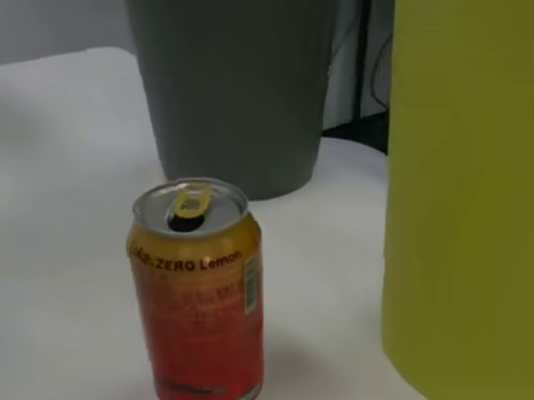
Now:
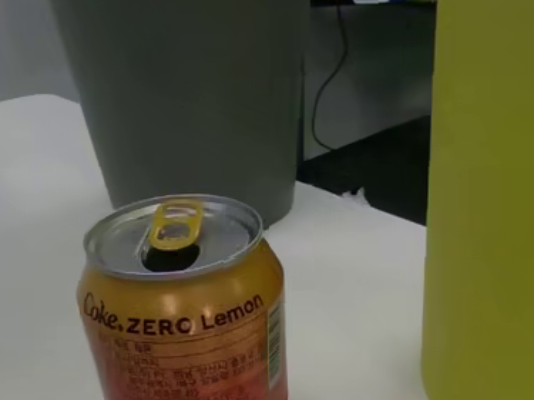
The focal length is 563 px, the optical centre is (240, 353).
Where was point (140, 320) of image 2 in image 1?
[163, 261]
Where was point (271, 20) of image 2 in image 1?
[300, 23]
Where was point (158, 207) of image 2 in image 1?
[183, 186]
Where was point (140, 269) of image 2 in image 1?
[166, 229]
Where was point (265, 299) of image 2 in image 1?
[243, 253]
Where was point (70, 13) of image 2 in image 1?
[138, 5]
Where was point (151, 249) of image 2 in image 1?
[174, 216]
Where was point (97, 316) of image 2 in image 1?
[137, 255]
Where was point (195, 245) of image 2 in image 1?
[202, 215]
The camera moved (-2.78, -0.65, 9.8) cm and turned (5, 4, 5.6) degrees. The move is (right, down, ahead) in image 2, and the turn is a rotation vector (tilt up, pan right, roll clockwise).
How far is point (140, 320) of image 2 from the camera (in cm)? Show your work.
Match in image 1: (163, 261)
Lens distortion: small
Corrected for the turn = (163, 261) rotated by (-5, -4, -5.6) degrees = (117, 320)
Disparity in x = 117 - 140 = -23 px
Pixels from centre = 117 - 240 = -123 px
Depth = (focal length * move right - pixels from centre * move ahead) / disparity = (563 * (-2.78) - (-123) * 9.8) / (-23) = (-1565.14 - (-1205.4)) / (-23) = -359.74 / (-23) = 15.6 cm
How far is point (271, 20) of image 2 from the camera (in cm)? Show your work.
Match in image 1: (300, 23)
Lens distortion: small
Corrected for the turn = (300, 23) rotated by (-5, -4, -5.6) degrees = (230, 85)
Disparity in y = 85 - 20 = 65 px
Pixels from centre = 85 - 353 = -268 px
Depth = (focal length * move down - pixels from centre * move ahead) / disparity = (563 * (-0.65) - (-268) * 9.8) / 65 = (-365.95 - (-2626.4)) / 65 = 2260.45 / 65 = 34.8 cm
